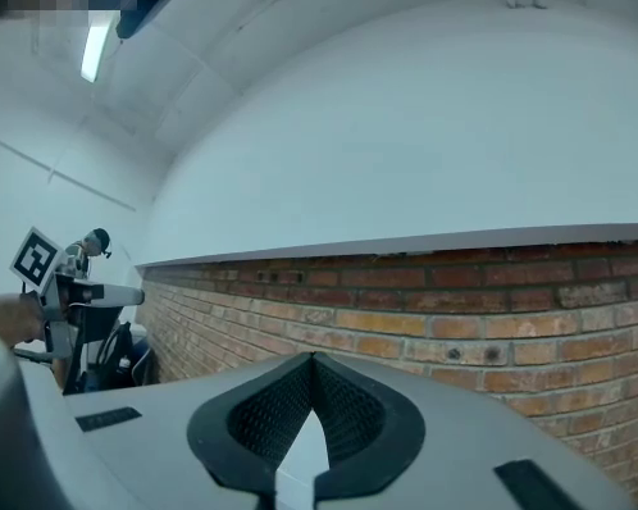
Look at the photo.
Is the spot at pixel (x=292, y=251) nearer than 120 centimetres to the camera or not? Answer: yes
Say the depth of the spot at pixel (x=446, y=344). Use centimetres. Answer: Close to 37.8 centimetres.
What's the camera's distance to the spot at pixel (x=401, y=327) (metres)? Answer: Depth: 0.445 metres.
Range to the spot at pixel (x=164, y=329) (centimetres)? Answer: 116.4 centimetres from the camera.
